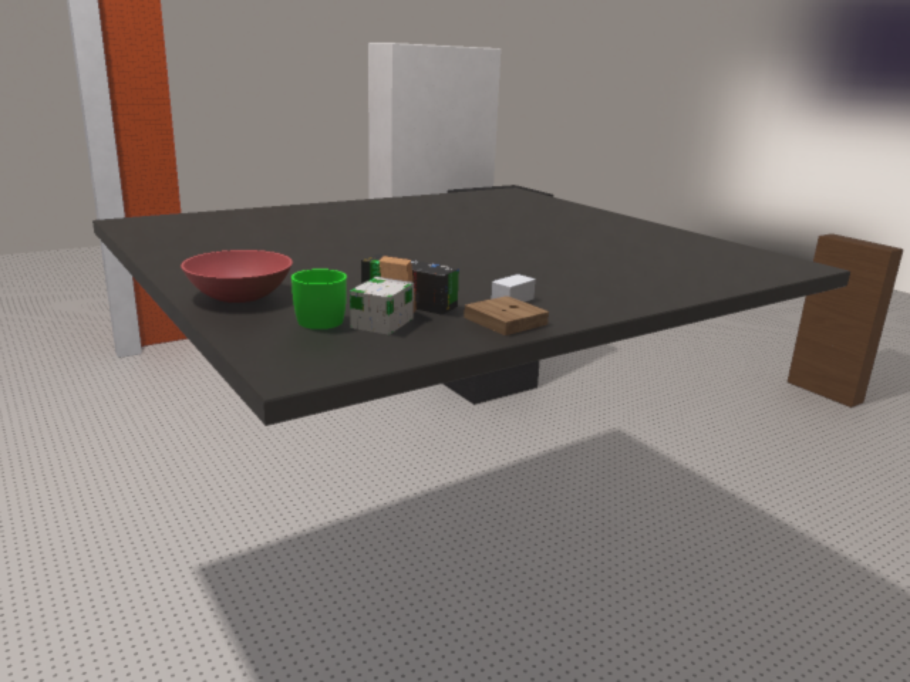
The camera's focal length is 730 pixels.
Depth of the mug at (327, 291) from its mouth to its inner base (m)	0.05
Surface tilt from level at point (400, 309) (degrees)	90
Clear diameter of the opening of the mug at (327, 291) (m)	0.07
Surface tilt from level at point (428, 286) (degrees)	90
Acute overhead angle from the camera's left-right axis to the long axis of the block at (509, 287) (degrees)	47
